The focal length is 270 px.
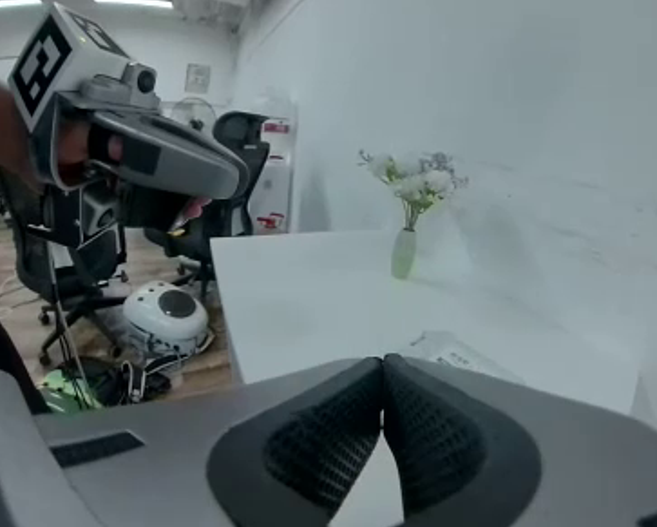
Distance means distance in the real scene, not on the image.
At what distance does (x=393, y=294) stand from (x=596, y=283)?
19.01 inches

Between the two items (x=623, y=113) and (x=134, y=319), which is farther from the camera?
(x=134, y=319)

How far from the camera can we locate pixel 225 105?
5.230m

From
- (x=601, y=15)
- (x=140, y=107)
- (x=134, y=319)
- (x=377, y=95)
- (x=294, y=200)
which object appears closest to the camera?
(x=140, y=107)

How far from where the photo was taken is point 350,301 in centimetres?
62.2

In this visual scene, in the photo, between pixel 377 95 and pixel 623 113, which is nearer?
pixel 623 113

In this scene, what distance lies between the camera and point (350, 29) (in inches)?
46.28

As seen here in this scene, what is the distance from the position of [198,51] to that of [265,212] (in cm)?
508.3

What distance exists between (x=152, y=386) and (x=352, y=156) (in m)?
1.507

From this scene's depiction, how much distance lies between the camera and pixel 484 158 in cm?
65.7

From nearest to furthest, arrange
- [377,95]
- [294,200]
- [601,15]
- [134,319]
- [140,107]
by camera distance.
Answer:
[140,107]
[601,15]
[377,95]
[134,319]
[294,200]

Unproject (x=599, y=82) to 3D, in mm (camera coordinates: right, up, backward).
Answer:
(591, 387, -340)

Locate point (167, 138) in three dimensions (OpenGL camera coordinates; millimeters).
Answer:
(-108, 77, -159)

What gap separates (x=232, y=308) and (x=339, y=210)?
3.244 ft

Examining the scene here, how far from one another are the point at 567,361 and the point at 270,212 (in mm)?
2026

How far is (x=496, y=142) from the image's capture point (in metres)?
0.612

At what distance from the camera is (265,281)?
0.672 meters

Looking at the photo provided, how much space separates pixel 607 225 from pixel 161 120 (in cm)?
76.7

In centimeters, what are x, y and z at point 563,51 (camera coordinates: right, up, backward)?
(55.1, 49.9, -38.5)

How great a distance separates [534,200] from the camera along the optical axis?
0.550 m

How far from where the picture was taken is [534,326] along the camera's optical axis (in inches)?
21.19

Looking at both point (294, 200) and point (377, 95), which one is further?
point (294, 200)

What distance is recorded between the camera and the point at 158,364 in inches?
56.54
